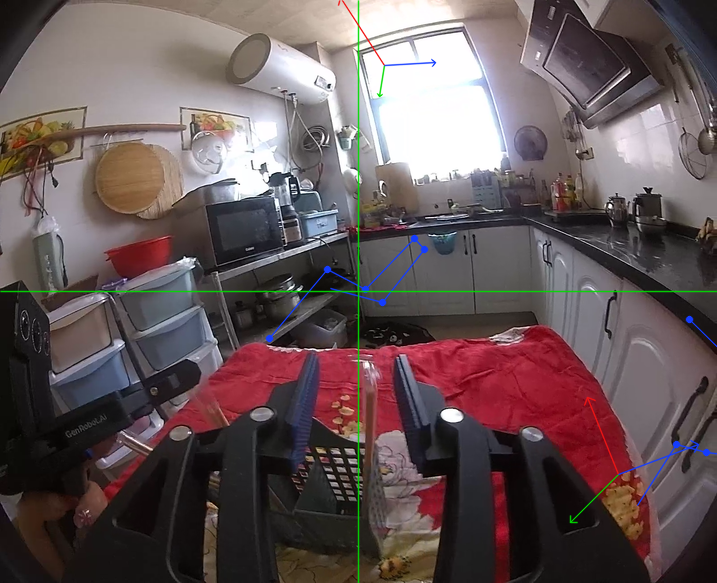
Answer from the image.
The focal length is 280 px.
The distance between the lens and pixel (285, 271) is 1.9 meters.
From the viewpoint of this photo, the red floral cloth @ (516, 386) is 0.4 meters away.
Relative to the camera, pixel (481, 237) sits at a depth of 1.6 meters.
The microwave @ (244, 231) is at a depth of 1.1 meters.
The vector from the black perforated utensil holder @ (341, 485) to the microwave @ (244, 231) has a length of 1.1 meters.
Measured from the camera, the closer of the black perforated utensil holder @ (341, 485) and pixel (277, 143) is the black perforated utensil holder @ (341, 485).
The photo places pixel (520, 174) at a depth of 1.7 meters.
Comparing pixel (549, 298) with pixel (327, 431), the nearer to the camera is pixel (327, 431).
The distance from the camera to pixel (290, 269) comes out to 1.9 meters.
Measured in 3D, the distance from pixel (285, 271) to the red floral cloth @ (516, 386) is 1.7 meters.
